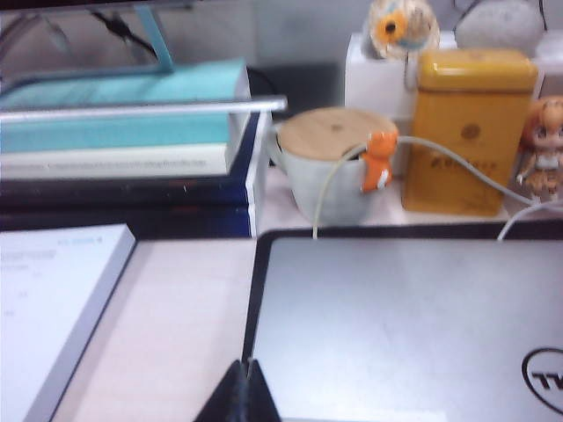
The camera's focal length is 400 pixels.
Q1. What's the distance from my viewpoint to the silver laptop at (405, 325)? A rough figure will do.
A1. 232 millimeters

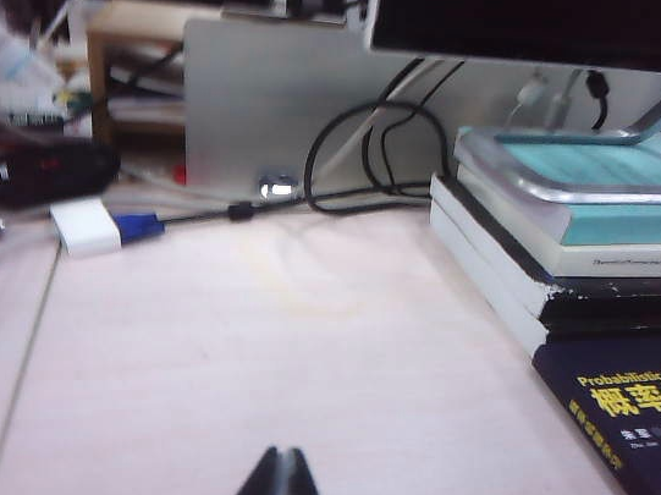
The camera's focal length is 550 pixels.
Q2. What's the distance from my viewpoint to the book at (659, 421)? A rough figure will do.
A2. 311 millimeters

